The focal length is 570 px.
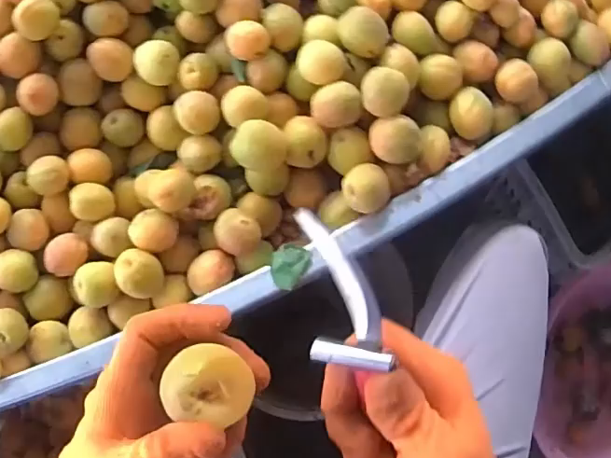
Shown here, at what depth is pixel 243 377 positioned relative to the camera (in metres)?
0.271

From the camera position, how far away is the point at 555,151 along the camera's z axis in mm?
806

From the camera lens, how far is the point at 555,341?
0.876 m

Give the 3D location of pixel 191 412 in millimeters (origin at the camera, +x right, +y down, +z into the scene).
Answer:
(-47, 84, 250)

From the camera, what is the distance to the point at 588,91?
1.739ft

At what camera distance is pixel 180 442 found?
0.245 meters

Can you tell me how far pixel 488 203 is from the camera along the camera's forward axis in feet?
3.001

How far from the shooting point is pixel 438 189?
0.512 metres

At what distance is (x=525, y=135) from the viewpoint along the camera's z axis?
0.523 metres

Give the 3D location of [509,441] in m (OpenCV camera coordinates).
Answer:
(0.193, 0.186, 0.463)

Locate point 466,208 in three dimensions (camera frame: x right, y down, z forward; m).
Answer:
(0.282, -0.027, 0.962)

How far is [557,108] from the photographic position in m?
0.525
